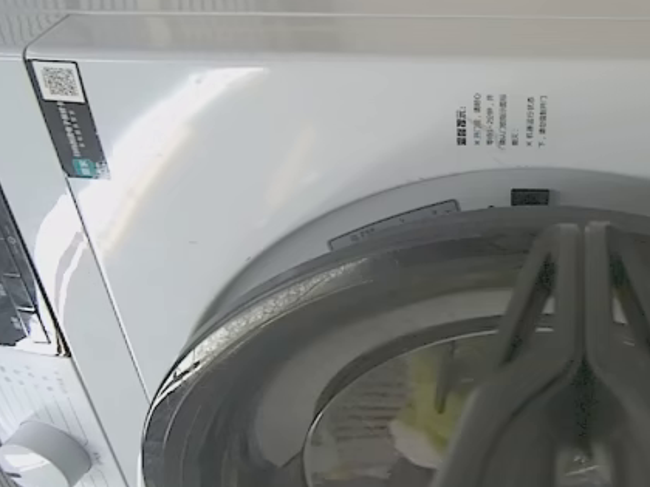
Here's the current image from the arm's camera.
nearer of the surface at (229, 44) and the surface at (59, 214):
the surface at (229, 44)
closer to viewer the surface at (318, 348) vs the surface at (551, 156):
the surface at (551, 156)
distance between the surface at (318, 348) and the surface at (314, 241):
57 mm
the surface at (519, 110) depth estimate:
345 mm
